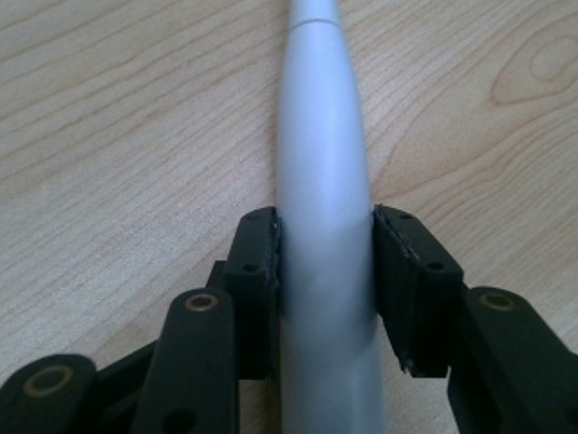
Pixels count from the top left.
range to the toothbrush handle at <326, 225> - 3.5 in
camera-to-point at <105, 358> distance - 4.0 in
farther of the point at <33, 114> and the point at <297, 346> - The point at <33, 114>
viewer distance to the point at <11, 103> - 4.3 in
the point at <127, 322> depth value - 4.1 in
